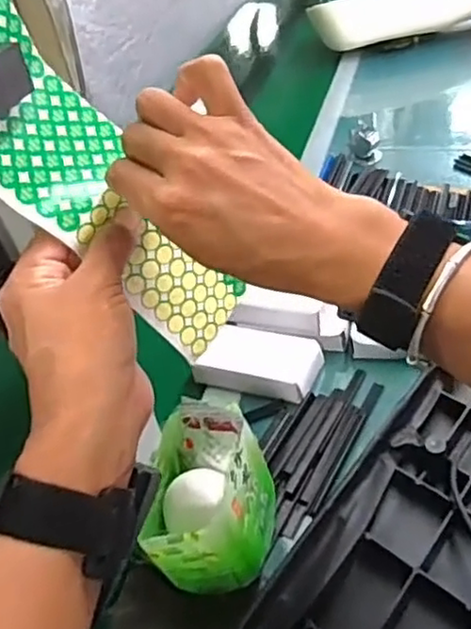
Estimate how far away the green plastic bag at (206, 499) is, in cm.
48.9
